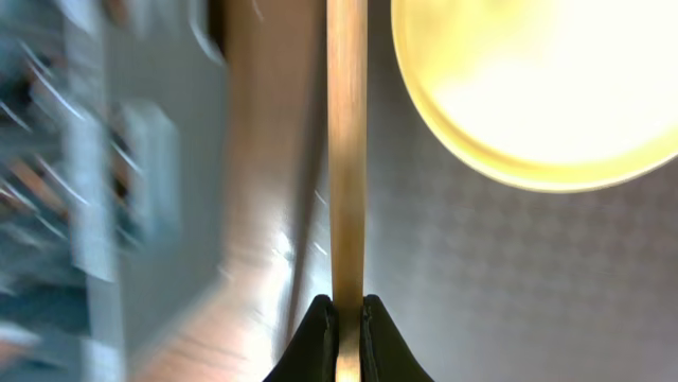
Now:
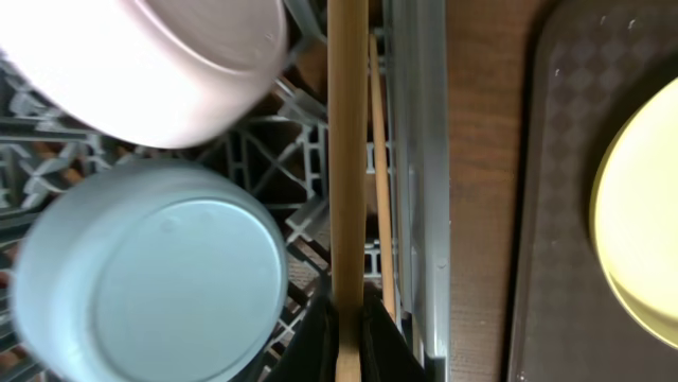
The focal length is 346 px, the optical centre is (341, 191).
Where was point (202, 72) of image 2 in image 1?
out of view
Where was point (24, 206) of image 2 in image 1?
out of view
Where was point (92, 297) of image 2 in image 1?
out of view
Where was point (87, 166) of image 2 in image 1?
out of view
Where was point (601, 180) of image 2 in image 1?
out of view
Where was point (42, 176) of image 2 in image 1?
out of view
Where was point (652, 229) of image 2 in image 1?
[478, 33]
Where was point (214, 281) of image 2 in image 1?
out of view
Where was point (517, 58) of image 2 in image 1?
out of view
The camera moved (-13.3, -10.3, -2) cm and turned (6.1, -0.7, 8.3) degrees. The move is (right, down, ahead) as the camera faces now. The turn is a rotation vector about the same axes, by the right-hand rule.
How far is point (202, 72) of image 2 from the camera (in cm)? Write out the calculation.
In image 1: out of view, so can't triangulate
Estimated depth: about 13.3 cm
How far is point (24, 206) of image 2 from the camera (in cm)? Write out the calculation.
In image 1: out of view, so can't triangulate
Estimated depth: about 23.3 cm
